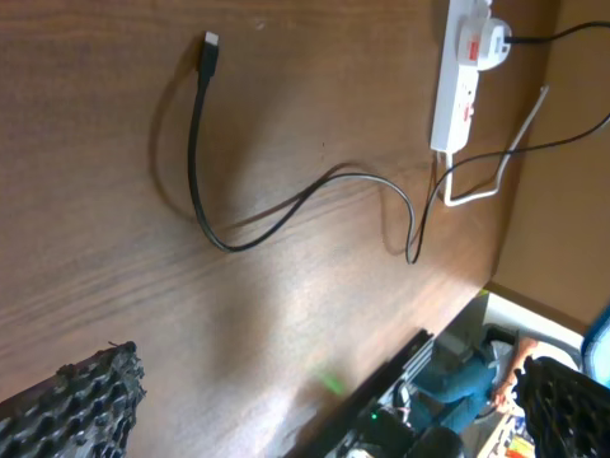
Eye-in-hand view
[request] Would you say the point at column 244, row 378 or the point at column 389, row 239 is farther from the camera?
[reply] the point at column 389, row 239
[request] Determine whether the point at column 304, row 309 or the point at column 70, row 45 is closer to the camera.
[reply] the point at column 70, row 45
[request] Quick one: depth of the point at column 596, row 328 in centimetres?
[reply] 19.3 cm
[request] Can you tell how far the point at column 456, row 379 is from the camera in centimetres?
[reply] 219.6 cm
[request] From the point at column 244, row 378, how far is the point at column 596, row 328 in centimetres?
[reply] 29.6 cm
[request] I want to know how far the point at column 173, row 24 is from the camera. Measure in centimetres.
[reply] 24.1 cm
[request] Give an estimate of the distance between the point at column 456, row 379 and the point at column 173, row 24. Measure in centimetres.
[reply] 235.3 cm
